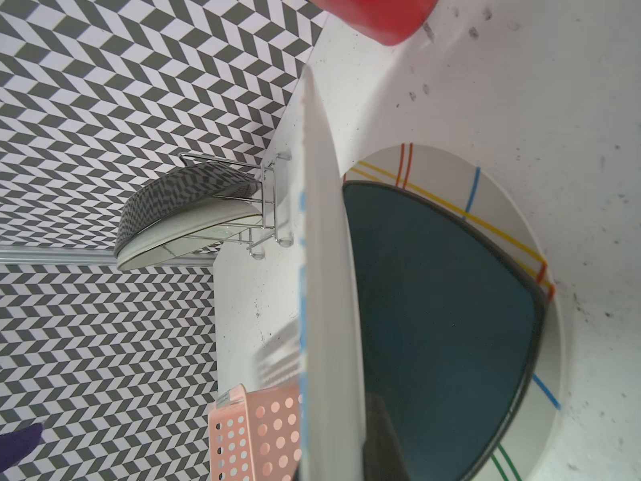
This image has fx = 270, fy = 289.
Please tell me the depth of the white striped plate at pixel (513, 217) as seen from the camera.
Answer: 14.5 cm.
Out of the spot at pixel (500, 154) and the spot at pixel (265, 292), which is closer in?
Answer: The spot at pixel (500, 154).
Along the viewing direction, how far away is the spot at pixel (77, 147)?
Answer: 44.9 cm.
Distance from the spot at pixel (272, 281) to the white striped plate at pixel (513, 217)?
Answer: 31.9 cm.
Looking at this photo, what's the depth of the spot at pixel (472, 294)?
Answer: 15.5 cm.
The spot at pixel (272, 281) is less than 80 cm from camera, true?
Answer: Yep.
